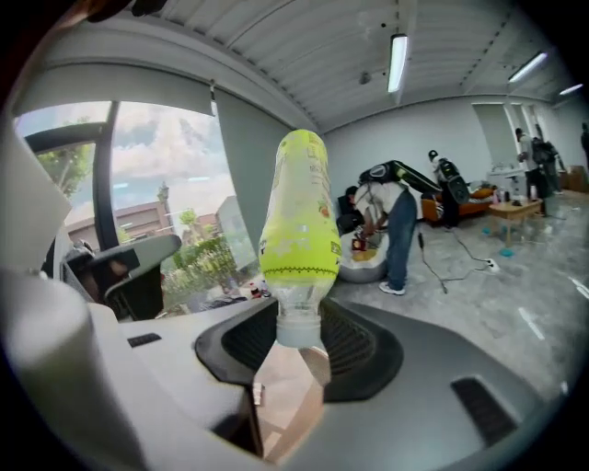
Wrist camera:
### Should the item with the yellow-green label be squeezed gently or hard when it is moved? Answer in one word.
Gently

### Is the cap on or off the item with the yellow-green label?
The cap is on.

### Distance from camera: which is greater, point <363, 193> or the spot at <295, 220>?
point <363, 193>

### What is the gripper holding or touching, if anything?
An upside-down plastic bottle

